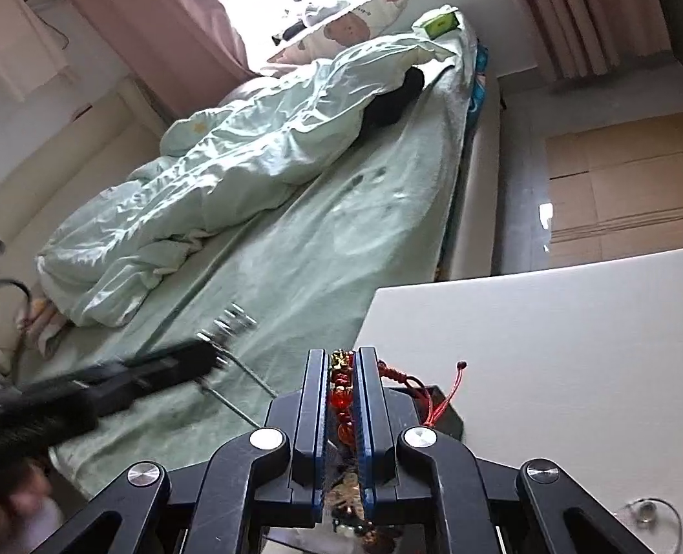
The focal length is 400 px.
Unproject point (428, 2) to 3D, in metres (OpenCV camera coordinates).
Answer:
(0.363, -1.122, 1.323)

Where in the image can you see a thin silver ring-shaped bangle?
(649, 516)

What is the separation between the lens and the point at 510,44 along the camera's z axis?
4.383 ft

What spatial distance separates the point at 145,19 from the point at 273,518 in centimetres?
237.5

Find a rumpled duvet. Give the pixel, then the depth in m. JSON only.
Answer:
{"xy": [229, 165], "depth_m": 0.780}

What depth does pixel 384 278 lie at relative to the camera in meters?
0.450

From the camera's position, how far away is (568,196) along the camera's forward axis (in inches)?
37.31

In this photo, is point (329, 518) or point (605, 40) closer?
point (329, 518)

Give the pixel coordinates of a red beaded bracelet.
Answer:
(342, 390)

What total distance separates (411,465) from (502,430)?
19.7 cm

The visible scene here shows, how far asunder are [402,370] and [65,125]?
2447 mm

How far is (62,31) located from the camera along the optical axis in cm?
170.9

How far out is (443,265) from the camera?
627mm

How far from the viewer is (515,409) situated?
0.795 feet

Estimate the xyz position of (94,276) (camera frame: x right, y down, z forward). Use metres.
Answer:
(-0.735, 0.004, 1.026)

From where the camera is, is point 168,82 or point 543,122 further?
point 168,82

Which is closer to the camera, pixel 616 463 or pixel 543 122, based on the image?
pixel 616 463

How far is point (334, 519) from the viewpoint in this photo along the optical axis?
0.758 feet

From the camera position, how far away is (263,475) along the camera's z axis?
0.238ft

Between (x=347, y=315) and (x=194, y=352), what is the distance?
257 mm
